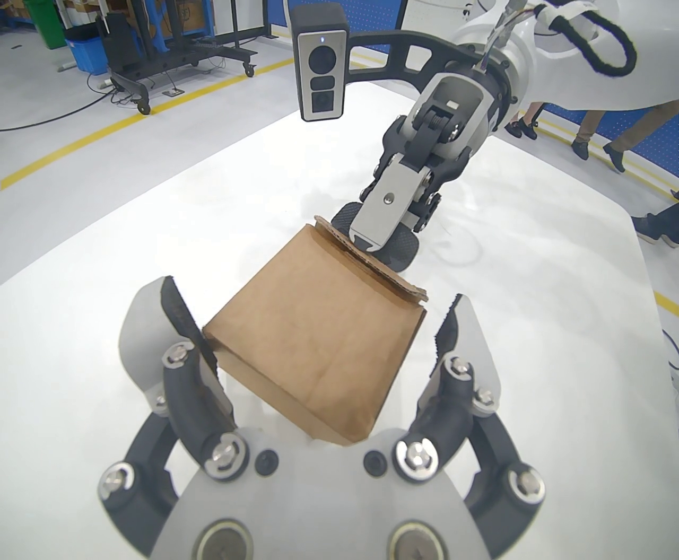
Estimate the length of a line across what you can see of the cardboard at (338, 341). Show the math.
Actual size ≈ 8.2 cm
Endpoints: (253, 277), (392, 382)
Size in pixels = √((392 - 253)² + (382 - 277)²) = 174 px
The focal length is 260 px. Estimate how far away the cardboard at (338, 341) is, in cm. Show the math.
Distance from the camera = focal length × actual size / size in pixels = 260 × 8.2 / 174 = 12.3 cm
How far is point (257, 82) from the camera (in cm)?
199.3
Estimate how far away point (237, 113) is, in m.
1.650
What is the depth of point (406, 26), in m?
2.122
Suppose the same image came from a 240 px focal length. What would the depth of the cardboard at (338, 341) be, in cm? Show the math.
Distance from the camera = focal length × actual size / size in pixels = 240 × 8.2 / 174 = 11.3 cm
